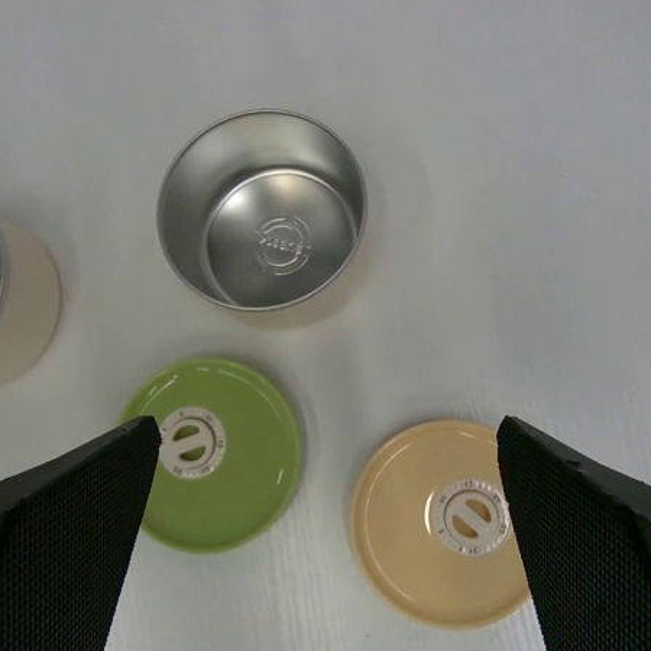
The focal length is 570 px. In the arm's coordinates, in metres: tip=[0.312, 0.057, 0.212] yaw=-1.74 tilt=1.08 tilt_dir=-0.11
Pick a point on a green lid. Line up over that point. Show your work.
Green lid: pixel (229, 467)
Where the gripper would land: (358, 449)
Error right in the image ≈ -0.077 m
Error up in the image ≈ -0.012 m
Image right, in the arm's axes = (cos(yaw), sin(yaw)) = (cos(-1.74), sin(-1.74)) = (-0.168, -0.986)
Image up, in the arm's axes = (-sin(yaw), cos(yaw)) = (0.986, -0.168)
Move = error right · image right + error up · image up = -0.077 · (-0.168, -0.986) + (-0.012) · (0.986, -0.168) = (0.001, 0.078) m
Goal = tip + move = (0.312, 0.057) + (0.001, 0.078) = (0.313, 0.135) m
Distance to move = √(0.001² + 0.078²) = 0.078 m
Lined up before the move (within 0.02 m)? 0.078 ≥ 0.02, so no
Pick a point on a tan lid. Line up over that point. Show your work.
Tan lid: pixel (434, 543)
Where the gripper would land: (358, 449)
Error right in the image ≈ 0.043 m
Error up in the image ≈ -0.054 m
Image right, in the arm's axes = (cos(yaw), sin(yaw)) = (cos(-1.74), sin(-1.74)) = (-0.168, -0.986)
Image up, in the arm's axes = (-sin(yaw), cos(yaw)) = (0.986, -0.168)
Move = error right · image right + error up · image up = 0.043 · (-0.168, -0.986) + (-0.054) · (0.986, -0.168) = (-0.060, -0.033) m
Goal = tip + move = (0.312, 0.057) + (-0.060, -0.033) = (0.252, 0.024) m
Distance to move = √((-0.060)² + (-0.033)²) = 0.068 m
Lined up before the move (within 0.02 m)? 0.068 ≥ 0.02, so no
